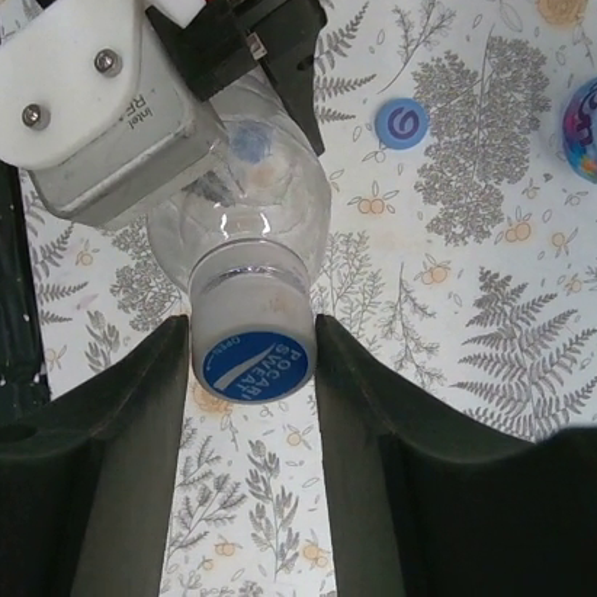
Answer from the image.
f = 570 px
Operator: Would the loose cap at (403,122) need a longer hook than the blue cap at (253,362) to pull it in to the camera?
Robot: yes
Operator: Turning the picture a quarter turn counterclockwise, is the loose cap at (403,122) then below or above the blue cap at (253,362)?
Robot: above
Operator: If the camera fired its flash, would the blue cap at (253,362) catch more of that light than the loose cap at (403,122)?
Robot: yes
Operator: With the camera turning leftward, would whatever is at the centre of the current view leave the shot earlier or later than the loose cap at (403,122)?
Robot: later
Operator: If you rotated this photo by 180 degrees, would the blue cap at (253,362) be the higher of the two, compared with the loose cap at (403,122)?
Robot: yes
